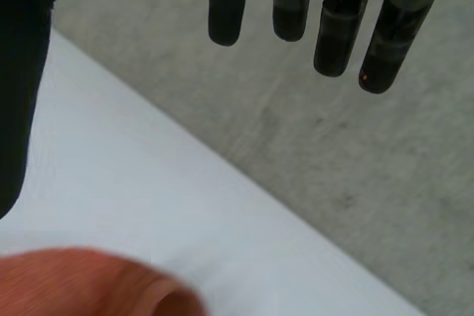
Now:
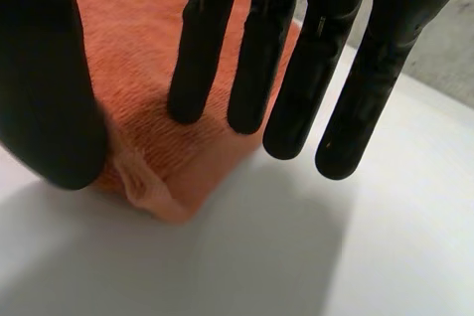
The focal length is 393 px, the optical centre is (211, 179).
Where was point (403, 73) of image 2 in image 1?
[415, 306]
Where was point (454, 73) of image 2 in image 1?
out of view
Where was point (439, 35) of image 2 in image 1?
[450, 283]
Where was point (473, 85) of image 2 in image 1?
out of view
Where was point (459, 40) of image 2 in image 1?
[468, 292]
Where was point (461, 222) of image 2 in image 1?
out of view
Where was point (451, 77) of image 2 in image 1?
out of view
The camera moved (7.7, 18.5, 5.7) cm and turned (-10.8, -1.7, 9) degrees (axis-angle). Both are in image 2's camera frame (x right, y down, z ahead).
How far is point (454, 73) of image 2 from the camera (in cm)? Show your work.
In image 1: out of view, so can't triangulate
Estimated depth ≈ 54.3 cm
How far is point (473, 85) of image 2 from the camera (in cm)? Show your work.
In image 1: out of view, so can't triangulate
Estimated depth ≈ 53.9 cm
